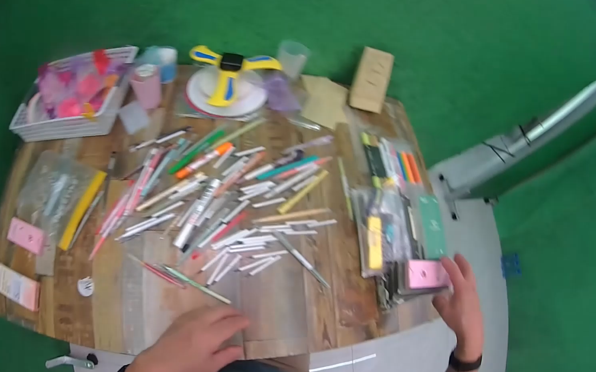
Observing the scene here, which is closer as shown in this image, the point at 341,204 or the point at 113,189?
the point at 113,189

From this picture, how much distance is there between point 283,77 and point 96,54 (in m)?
0.515

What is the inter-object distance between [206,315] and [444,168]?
2233mm

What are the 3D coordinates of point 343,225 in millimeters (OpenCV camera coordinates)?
(95, 81, 501)

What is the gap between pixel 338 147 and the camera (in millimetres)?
584

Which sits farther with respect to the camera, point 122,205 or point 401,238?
point 401,238

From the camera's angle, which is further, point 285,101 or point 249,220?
point 285,101

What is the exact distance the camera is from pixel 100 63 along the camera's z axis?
0.413 m

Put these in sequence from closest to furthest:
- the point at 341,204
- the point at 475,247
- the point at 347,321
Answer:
the point at 347,321
the point at 341,204
the point at 475,247

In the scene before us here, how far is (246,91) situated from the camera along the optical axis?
21.58 inches

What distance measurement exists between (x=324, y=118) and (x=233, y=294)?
0.458 m

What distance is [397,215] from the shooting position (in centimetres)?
49.6

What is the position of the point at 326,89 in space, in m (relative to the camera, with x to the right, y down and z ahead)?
(0.083, -0.272, 0.657)

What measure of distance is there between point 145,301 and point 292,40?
65.3cm

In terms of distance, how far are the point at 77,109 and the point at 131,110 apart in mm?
149

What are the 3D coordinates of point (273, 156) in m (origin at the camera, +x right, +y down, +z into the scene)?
(-0.053, -0.065, 0.528)

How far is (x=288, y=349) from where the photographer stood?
1.189 feet

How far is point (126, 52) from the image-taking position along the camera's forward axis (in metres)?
0.449

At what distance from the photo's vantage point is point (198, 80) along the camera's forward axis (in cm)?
53.2

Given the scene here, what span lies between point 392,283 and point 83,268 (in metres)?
0.583

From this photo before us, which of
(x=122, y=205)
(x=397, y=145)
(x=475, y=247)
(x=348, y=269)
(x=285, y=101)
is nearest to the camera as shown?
(x=122, y=205)

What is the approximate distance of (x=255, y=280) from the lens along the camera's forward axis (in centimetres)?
40.5

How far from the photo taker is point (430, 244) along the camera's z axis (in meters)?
0.464
